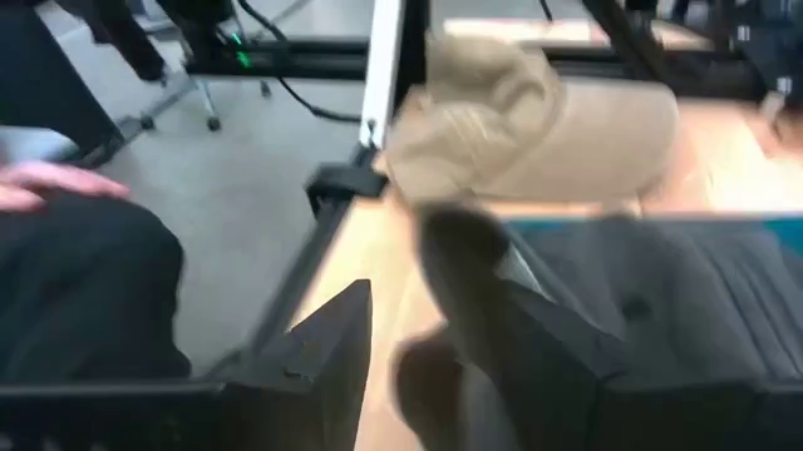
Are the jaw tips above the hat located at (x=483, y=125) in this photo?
No.

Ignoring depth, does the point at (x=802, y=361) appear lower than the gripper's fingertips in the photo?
Yes.

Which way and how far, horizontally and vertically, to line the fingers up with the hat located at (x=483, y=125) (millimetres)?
49 millimetres to the right, then 22 millimetres up.

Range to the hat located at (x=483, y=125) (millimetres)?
~285 millimetres.

